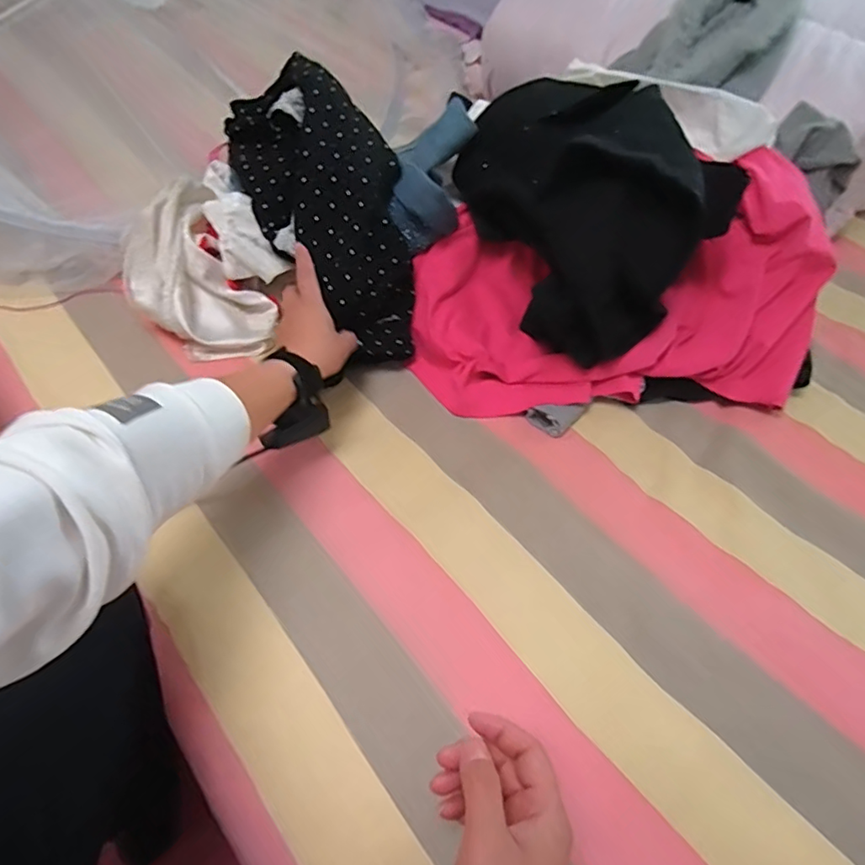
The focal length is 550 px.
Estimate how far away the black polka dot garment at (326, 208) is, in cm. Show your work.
Opposite edges: (230, 102), (413, 356)
True size ≈ 38.3 cm
Size in the image = √((413 - 230)² + (356 - 102)²) = 313 px
Depth = focal length · true size / size in the image = 550 · 38.3 / 313 = 67.3 cm
